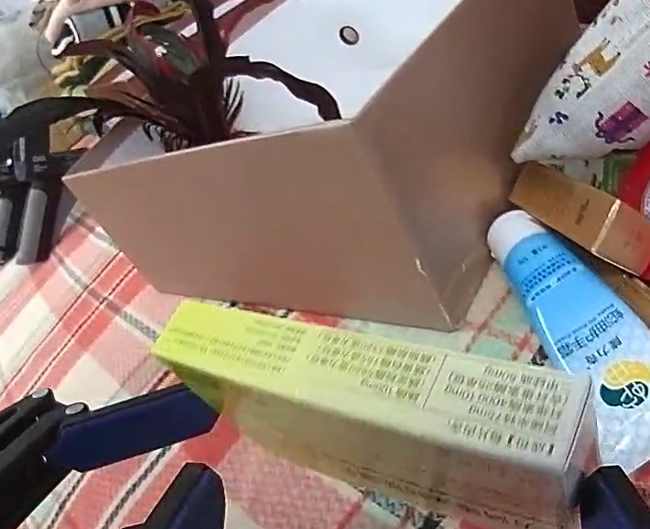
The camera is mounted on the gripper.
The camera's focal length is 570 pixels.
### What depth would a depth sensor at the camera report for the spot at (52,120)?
approx. 12.6 in

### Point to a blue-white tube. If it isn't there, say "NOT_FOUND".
(571,319)

